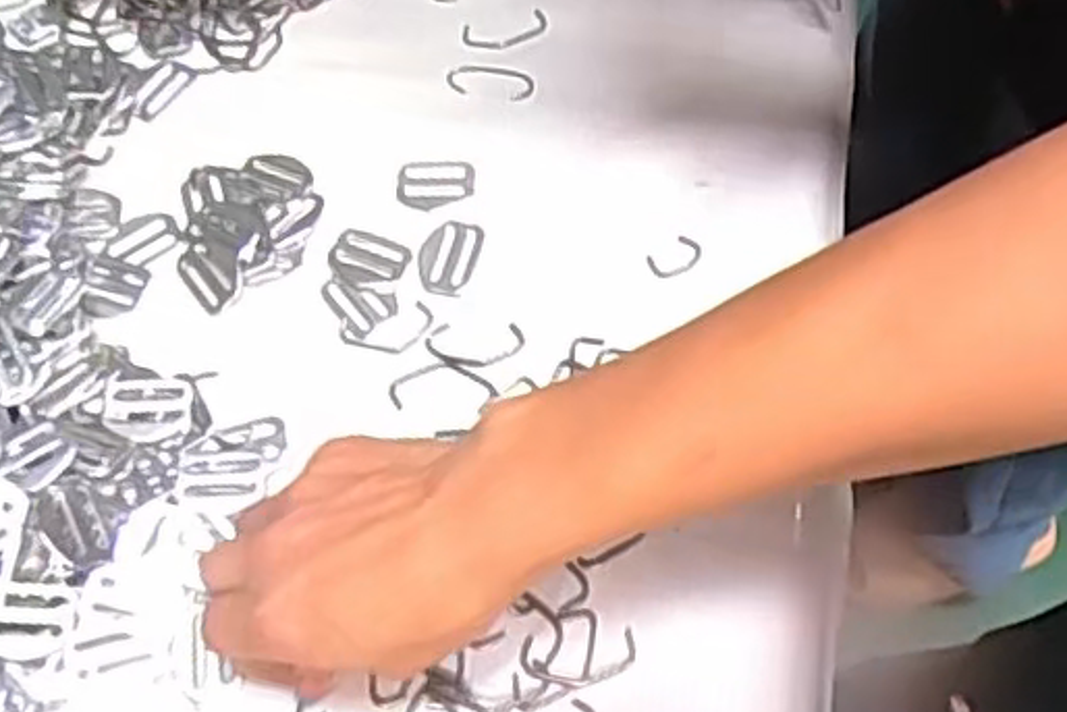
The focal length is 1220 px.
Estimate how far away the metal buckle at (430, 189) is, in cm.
51.6
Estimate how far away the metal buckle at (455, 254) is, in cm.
49.7
